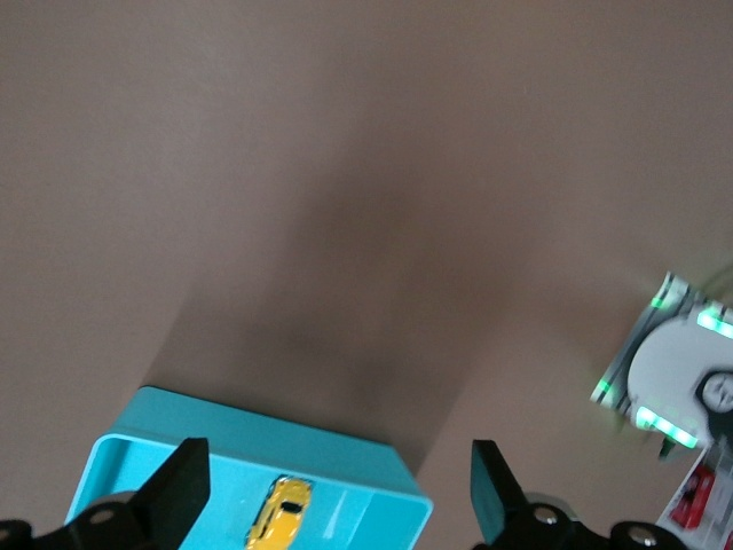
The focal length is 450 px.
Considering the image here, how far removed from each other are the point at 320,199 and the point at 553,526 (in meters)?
0.334

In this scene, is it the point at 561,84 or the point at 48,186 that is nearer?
the point at 48,186

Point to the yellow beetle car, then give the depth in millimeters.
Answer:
(282, 515), 427 millimeters

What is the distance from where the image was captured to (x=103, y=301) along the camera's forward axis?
1.218 feet

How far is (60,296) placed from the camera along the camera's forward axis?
1.189ft

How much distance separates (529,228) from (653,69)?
200 millimetres

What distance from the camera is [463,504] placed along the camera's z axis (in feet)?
1.760

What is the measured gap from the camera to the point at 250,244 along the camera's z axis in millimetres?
391

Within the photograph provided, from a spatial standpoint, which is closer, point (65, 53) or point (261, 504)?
point (65, 53)

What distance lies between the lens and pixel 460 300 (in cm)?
46.6

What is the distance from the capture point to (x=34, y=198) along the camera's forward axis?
33.9 cm

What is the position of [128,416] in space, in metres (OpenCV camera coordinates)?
(-0.183, 0.103, 0.334)

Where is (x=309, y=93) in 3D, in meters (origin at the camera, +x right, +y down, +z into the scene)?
(-0.050, -0.155, 0.368)

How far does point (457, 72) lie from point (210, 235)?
0.859 ft

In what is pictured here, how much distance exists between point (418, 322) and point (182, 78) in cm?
30.4

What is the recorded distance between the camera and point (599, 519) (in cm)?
59.0

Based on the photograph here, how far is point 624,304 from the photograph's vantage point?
52.3 centimetres
